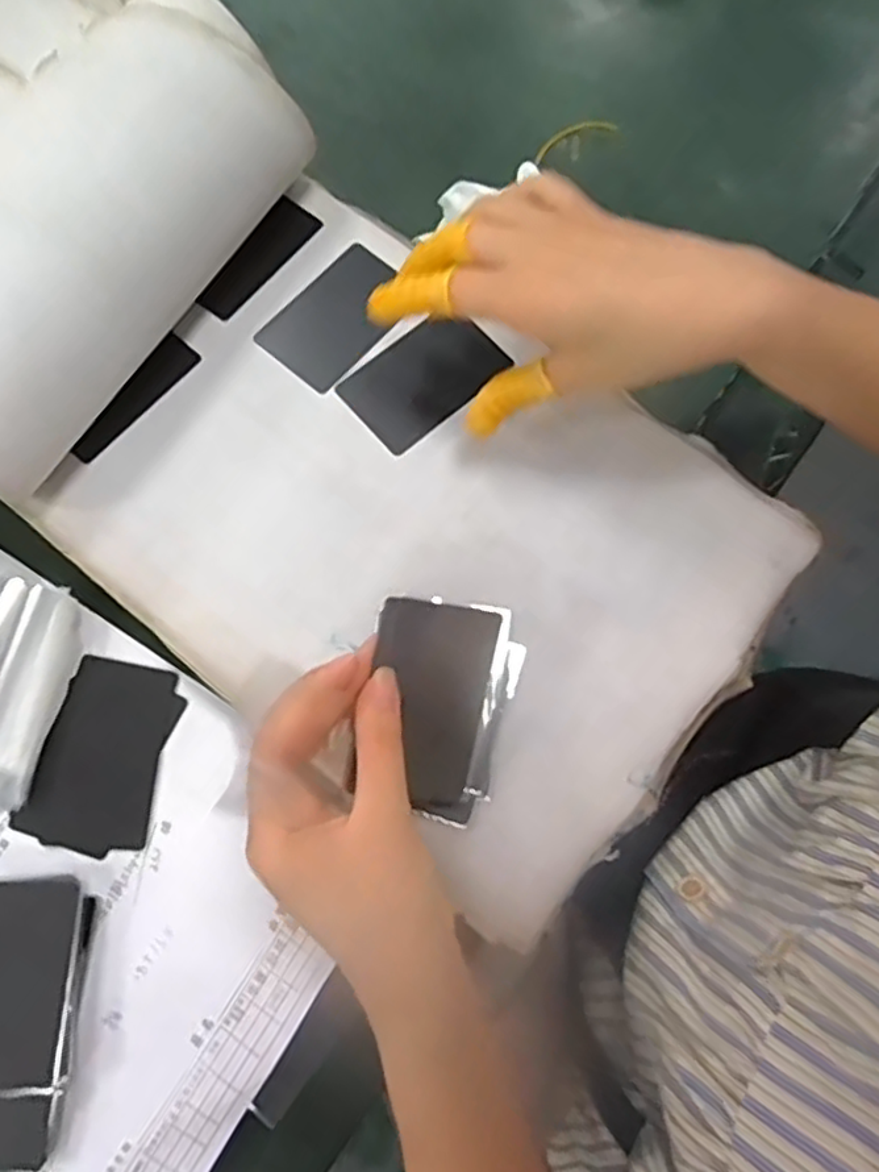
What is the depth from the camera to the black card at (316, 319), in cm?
42.6
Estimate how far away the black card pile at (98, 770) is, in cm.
39.5
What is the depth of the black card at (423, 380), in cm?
41.3
